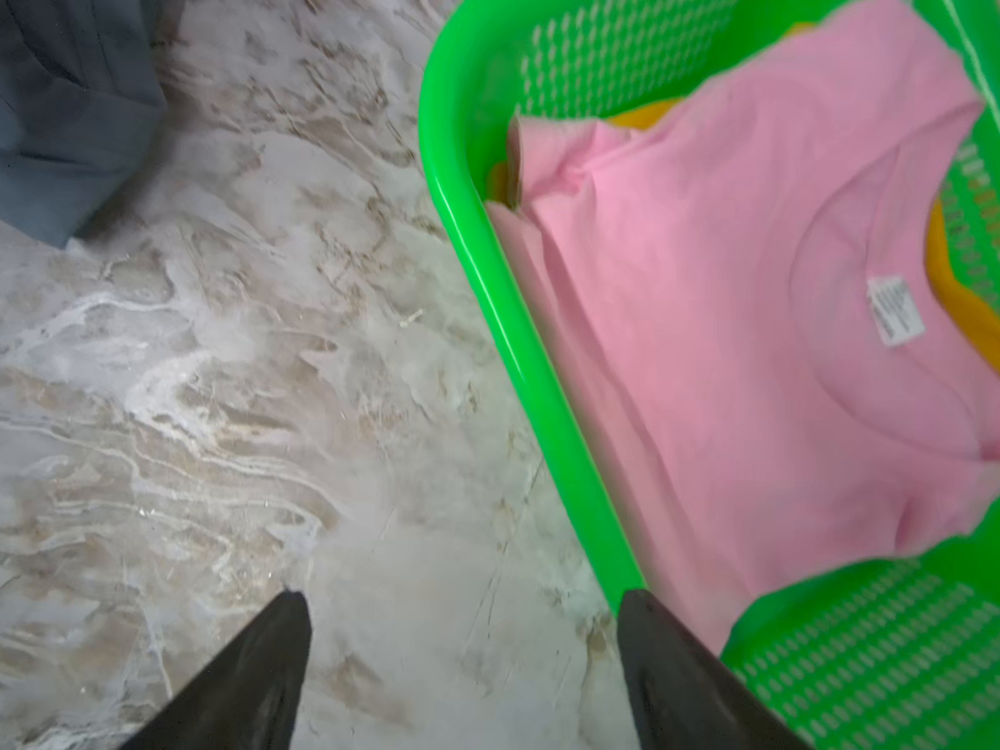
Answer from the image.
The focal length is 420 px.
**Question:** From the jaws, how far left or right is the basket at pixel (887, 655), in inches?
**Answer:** 8.8in right

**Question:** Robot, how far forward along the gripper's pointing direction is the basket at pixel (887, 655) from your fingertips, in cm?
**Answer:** approximately 7.7cm

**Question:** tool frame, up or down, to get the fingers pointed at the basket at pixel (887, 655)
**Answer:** down

